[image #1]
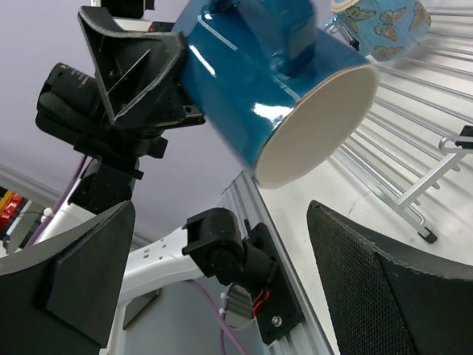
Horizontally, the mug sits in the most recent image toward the right.
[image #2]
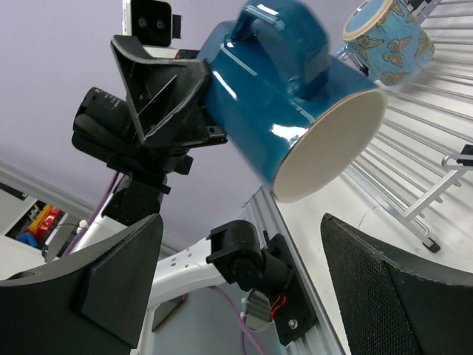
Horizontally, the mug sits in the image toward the right.
